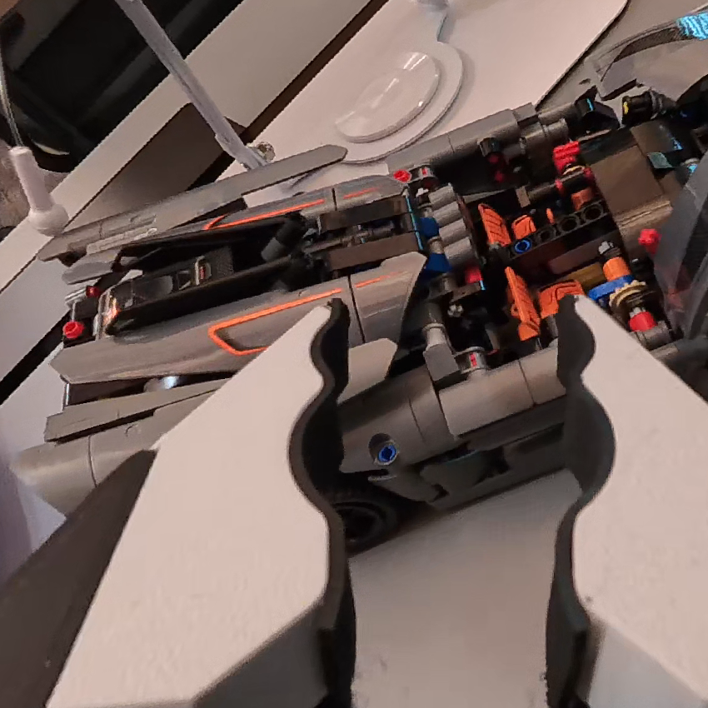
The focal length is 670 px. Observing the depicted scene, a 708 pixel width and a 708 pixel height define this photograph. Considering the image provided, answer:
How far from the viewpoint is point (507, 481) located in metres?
0.20

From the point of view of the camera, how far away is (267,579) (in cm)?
7.5

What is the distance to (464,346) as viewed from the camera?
7.86 inches

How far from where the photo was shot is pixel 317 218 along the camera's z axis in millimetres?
211

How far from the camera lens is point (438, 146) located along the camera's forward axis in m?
0.24

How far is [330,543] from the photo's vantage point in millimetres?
78

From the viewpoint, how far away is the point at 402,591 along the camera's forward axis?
21.4cm

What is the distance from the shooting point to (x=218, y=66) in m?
0.52
